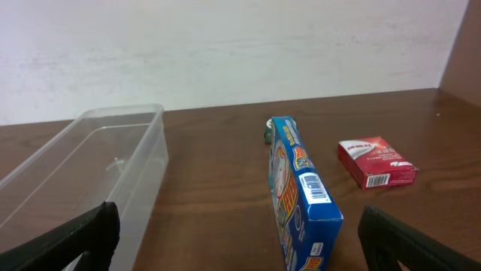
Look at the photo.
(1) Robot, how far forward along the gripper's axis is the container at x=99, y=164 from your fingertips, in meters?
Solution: 0.274 meters ahead.
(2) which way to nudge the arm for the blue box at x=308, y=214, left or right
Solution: The blue box at x=308, y=214? right.
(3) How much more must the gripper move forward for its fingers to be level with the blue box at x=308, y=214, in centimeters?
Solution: 7.1 centimeters.
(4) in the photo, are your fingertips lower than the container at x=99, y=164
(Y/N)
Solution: Y.
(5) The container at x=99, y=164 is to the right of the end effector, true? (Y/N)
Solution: N
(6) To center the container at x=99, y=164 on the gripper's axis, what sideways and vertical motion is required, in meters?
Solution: The gripper should go 0.234 meters to the left and 0.142 meters down.
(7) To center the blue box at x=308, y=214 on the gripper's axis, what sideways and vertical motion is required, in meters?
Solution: To line the gripper up with the blue box at x=308, y=214 in its own frame, it should move 0.053 meters to the right and 0.060 meters down.
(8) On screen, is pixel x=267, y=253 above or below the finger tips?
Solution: Pixel x=267, y=253 appears below the finger tips in the shot.
